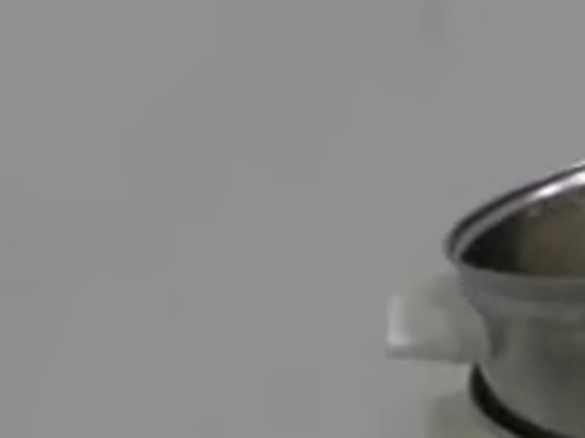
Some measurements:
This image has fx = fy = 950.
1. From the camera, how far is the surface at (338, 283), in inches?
Roughly 28.0 in
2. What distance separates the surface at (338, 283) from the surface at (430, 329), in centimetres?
Roughly 28.9 cm
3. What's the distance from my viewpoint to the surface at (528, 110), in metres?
Roughly 0.703 m
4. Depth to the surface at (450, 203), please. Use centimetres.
Roughly 70.9 cm
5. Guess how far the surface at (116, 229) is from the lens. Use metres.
Roughly 0.696 m
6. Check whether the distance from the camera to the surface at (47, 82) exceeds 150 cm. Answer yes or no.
No
